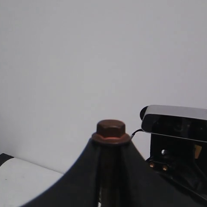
What's the range from the camera to the copper-coloured bolt near (110,129)?
a. 2.5 in
b. 4.2 in
b.

From point (72,14), how far is the copper-coloured bolt near (110,129)?
a. 48.5 in
b. 31.2 in
c. 20.0 in
c.

Let me know the depth of point (73,86).
a. 24.1 in
b. 42.9 in
c. 13.5 in
a.

what depth is point (77,39) at
a. 22.3 in
b. 34.6 in
c. 14.3 in
a.

